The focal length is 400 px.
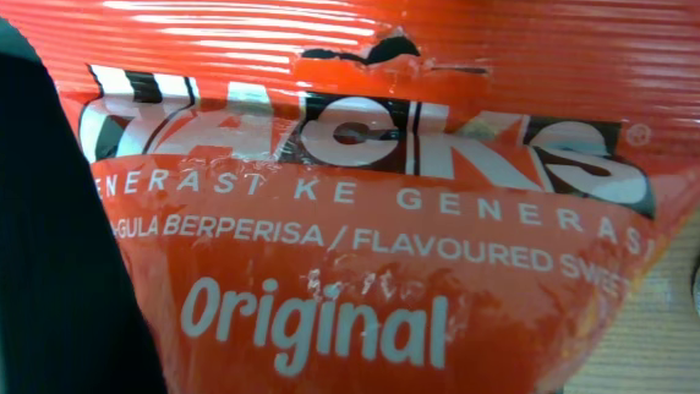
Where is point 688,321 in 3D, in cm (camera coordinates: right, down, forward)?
(15.6, 5.7, 18.0)

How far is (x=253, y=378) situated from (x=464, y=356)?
0.03 metres

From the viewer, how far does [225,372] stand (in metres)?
0.06

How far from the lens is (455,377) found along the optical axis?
0.06 meters

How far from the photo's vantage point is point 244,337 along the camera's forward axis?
5.7 cm

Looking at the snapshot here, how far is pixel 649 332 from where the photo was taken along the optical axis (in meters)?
0.18

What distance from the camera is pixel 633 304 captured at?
7.19 inches

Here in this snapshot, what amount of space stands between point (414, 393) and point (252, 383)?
0.074 ft

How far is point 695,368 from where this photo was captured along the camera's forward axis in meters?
0.18

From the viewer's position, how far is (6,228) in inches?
5.24

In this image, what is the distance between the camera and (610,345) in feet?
0.61

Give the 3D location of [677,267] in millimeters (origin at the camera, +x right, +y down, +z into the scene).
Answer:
(150, 32, 178)

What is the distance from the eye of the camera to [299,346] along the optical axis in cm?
5.7

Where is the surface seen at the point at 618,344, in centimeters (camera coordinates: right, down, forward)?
(12.8, 7.0, 18.5)
